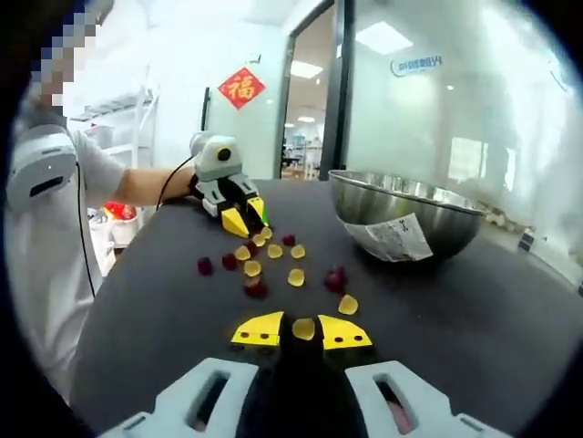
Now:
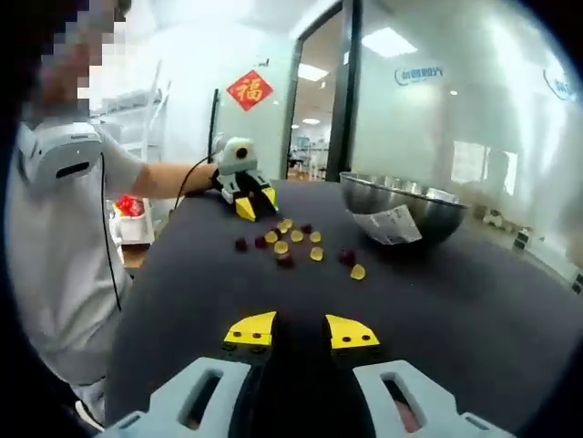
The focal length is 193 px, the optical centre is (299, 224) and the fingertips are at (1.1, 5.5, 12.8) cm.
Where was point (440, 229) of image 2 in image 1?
[454, 243]
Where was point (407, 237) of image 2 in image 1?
[414, 254]
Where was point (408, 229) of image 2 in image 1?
[416, 245]
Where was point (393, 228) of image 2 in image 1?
[397, 244]
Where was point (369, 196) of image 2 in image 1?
[363, 200]
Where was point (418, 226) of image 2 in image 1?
[428, 241]
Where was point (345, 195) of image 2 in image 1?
[335, 199]
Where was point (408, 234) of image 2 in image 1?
[416, 251]
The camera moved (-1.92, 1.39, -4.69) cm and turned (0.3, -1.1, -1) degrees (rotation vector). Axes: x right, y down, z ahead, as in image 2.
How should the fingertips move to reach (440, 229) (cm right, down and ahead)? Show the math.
In image 1: (454, 243)
Lens distortion: too large to triangulate
Depth ~ 17.4 cm
Right of the camera ~ 15.8 cm
Down from the camera ~ 0.6 cm
From the fingertips = (right, down, depth) - fingertips = (15.8, 0.6, 17.4) - (1.1, 5.5, 12.8) = (14.7, -4.9, 4.6) cm
If I closed now, would that point be between the fingertips? no
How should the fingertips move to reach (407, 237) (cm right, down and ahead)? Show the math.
In image 1: (414, 254)
Lens distortion: too large to triangulate
Depth ~ 19.1 cm
Right of the camera ~ 12.1 cm
Down from the camera ~ 1.5 cm
From the fingertips = (right, down, depth) - fingertips = (12.1, 1.5, 19.1) - (1.1, 5.5, 12.8) = (11.0, -4.0, 6.3) cm
If I closed now, would that point be between the fingertips? no
